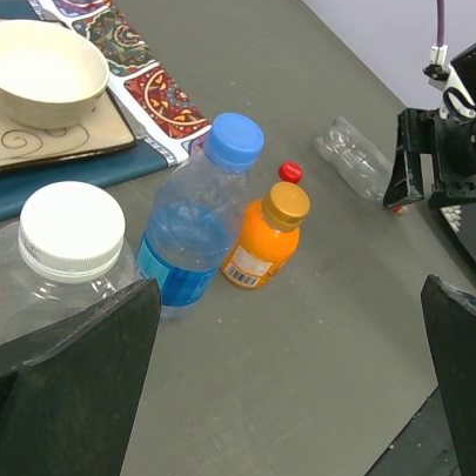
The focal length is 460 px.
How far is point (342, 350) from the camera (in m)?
0.482
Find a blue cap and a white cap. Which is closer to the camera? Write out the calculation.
Blue cap: pixel (234, 143), depth ≈ 26.1 cm
White cap: pixel (72, 223), depth ≈ 18.3 cm
Compare the depths: 18.3 < 26.1
Closer: white cap
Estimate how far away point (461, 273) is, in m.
0.633
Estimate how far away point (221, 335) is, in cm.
43.4
